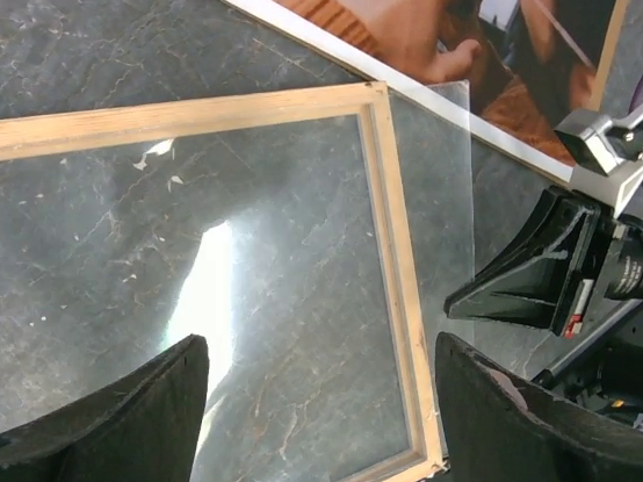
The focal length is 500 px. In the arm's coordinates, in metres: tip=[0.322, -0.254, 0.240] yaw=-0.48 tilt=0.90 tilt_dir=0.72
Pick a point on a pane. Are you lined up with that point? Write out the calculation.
Pane: pixel (26, 270)
Spot straight below the gripper: (189, 288)
Offset right in the picture ≈ -0.100 m
Offset up in the picture ≈ 0.015 m
Picture right, in the arm's axes = (cos(yaw), sin(yaw)) = (cos(-0.48), sin(-0.48)) = (0.887, -0.462)
Picture up, in the arm's axes = (-sin(yaw), cos(yaw)) = (0.462, 0.887)
Move = offset right × picture right + offset up × picture up = -0.100 × (0.887, -0.462) + 0.015 × (0.462, 0.887) = (-0.082, 0.060) m
New position = tip + move = (0.322, -0.254) + (-0.082, 0.060) = (0.240, -0.194) m
Distance to move = √((-0.082)² + 0.060²) = 0.102 m
Lined up (within 0.02 m)? 0.102 ≥ 0.02, so no
